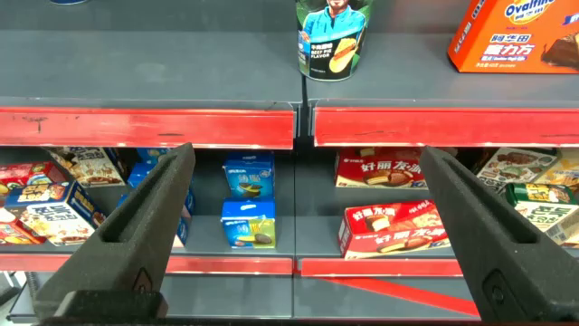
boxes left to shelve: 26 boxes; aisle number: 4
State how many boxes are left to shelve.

There are 26 boxes left to shelve.

From the camera's viewpoint, is pixel column 200, row 206 closer in than pixel column 199, row 129? Answer yes or no.

No

13 cm — is the green can near column 334, row 41 closer than that to the camera? Answer yes or no.

No

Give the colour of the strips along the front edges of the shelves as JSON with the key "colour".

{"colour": "red"}

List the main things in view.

Grey shelves with red edges, assorted packaged boxes, a can and two dark gripper fingers are in view.

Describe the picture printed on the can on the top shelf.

a person in a blue top

